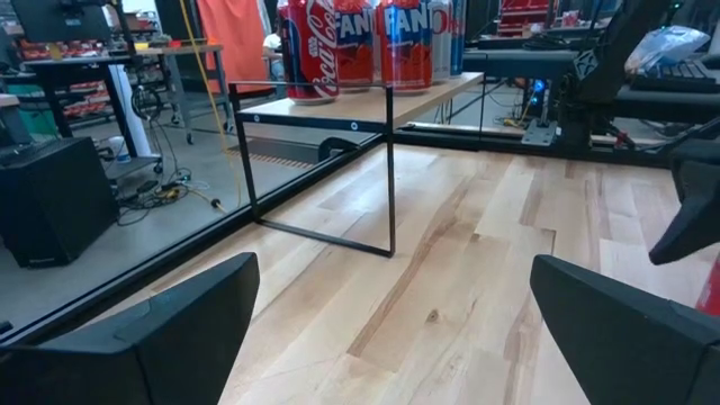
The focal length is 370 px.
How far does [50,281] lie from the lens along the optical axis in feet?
6.07

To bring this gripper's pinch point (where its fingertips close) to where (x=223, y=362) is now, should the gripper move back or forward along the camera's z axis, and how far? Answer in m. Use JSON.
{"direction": "back", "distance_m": 0.025}

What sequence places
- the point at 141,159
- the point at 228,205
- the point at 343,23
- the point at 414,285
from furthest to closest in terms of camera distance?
the point at 141,159 → the point at 228,205 → the point at 343,23 → the point at 414,285

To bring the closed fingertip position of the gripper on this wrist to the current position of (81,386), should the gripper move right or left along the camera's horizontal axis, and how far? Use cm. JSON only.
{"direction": "left", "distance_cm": 4.7}

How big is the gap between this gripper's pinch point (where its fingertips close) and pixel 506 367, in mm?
209

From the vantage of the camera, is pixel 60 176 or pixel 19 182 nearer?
pixel 19 182

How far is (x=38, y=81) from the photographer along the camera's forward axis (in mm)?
2585

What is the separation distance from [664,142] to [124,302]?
2.650 feet

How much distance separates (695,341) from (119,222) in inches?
114.82

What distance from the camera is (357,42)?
1.557 feet

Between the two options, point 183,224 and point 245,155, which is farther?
point 183,224

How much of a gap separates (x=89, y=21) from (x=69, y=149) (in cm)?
125.2

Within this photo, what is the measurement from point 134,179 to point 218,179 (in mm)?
747

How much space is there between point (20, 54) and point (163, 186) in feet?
4.13

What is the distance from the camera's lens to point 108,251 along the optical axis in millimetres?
2102

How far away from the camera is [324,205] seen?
52.9 centimetres

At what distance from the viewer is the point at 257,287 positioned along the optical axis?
4.19 inches

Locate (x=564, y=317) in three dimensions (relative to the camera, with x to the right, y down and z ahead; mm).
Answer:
(51, 28, 92)

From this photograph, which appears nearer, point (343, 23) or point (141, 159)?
point (343, 23)

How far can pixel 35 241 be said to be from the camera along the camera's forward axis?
1.93m

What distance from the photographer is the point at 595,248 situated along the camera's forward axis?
39.3 centimetres

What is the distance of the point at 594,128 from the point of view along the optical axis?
0.66 metres

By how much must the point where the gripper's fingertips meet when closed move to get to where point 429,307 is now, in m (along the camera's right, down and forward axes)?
(0.049, 0.072, 0.218)

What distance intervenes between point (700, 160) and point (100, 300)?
521mm

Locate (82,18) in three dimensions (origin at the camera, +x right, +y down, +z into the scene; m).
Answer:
(-2.060, -1.380, 2.646)

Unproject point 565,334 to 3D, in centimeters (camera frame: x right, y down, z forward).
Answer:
(5.1, 3.3, 9.2)

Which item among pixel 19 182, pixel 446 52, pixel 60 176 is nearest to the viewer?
pixel 446 52
